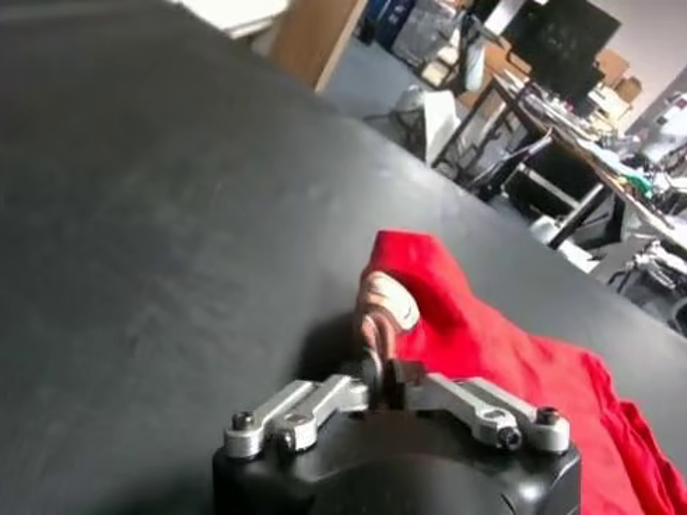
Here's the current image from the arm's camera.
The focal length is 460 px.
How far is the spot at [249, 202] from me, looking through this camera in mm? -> 316 mm
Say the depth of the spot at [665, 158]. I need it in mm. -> 2588 mm
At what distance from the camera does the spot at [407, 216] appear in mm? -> 439 mm
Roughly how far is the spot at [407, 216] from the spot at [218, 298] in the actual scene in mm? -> 244 mm
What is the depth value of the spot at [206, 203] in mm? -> 292 mm
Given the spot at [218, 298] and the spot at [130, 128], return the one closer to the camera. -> the spot at [218, 298]
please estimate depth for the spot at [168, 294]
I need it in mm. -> 223 mm
